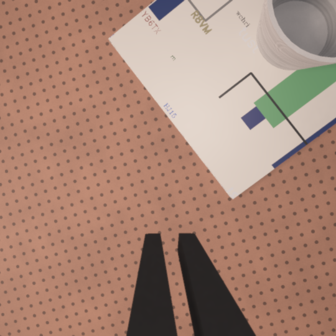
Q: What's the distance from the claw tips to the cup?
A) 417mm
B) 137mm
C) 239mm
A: C) 239mm
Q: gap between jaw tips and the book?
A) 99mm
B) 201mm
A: B) 201mm
